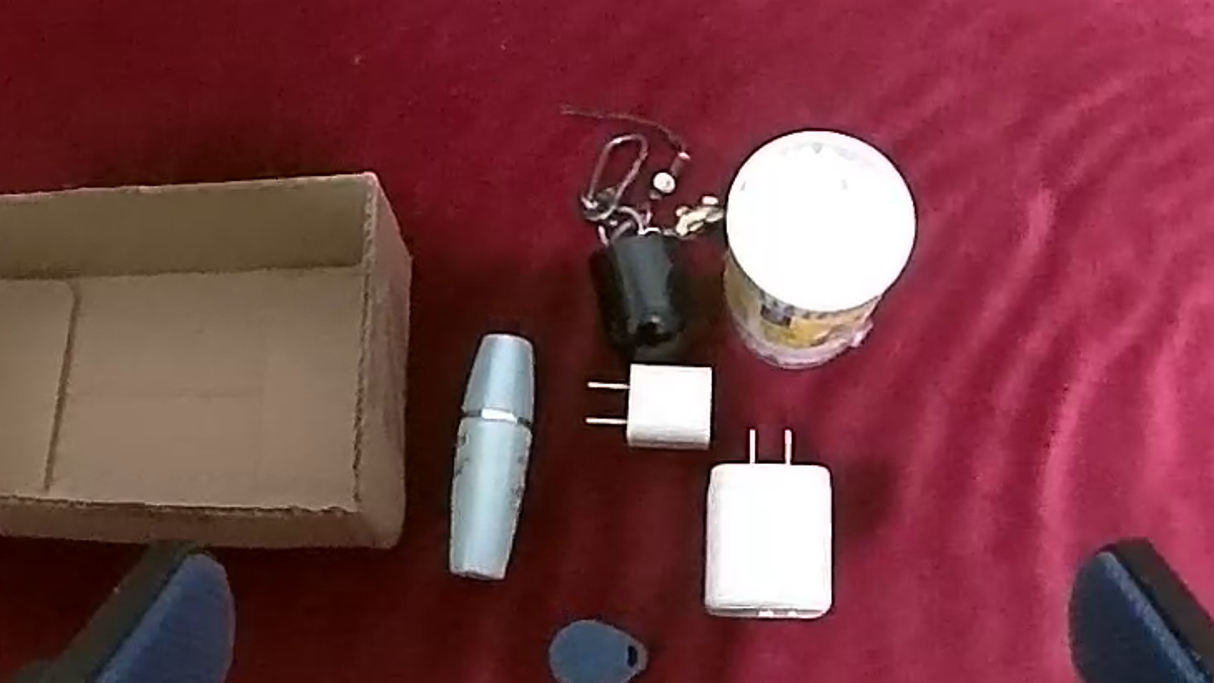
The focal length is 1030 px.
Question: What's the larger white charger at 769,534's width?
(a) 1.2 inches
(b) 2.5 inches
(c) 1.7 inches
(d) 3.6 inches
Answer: (c) 1.7 inches

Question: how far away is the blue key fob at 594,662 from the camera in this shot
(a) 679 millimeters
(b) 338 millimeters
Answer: (b) 338 millimeters

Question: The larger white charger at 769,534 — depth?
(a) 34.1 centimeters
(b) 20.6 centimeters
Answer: (a) 34.1 centimeters

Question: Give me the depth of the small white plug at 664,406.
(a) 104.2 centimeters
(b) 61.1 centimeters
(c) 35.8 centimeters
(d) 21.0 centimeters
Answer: (c) 35.8 centimeters

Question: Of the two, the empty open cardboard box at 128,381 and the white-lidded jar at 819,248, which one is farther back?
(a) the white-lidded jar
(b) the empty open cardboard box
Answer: (b) the empty open cardboard box

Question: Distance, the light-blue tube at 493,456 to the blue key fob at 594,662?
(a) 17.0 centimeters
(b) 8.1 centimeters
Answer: (b) 8.1 centimeters

